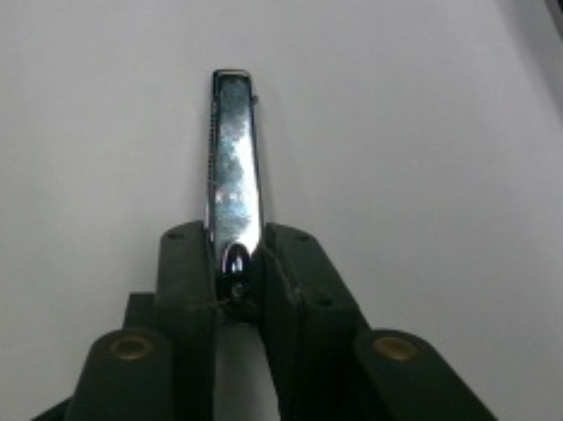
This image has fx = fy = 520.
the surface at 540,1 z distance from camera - 0.139 metres
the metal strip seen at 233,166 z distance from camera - 0.099 metres
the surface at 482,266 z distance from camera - 0.121 metres
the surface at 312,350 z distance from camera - 0.072 metres
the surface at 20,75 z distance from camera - 0.118 metres
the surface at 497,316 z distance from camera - 0.119 metres
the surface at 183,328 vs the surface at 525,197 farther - the surface at 525,197
